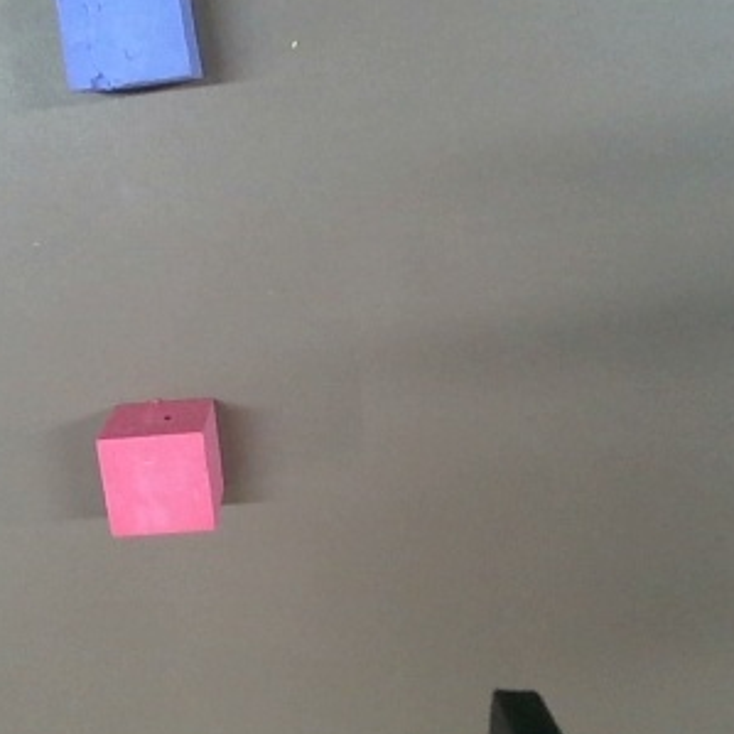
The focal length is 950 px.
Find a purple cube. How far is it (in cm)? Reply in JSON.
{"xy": [128, 35], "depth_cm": 46.1}
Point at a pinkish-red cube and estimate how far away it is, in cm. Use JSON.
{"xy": [160, 472], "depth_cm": 52.8}
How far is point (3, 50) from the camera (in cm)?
51.9
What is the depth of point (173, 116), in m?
0.527
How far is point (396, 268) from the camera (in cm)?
54.8
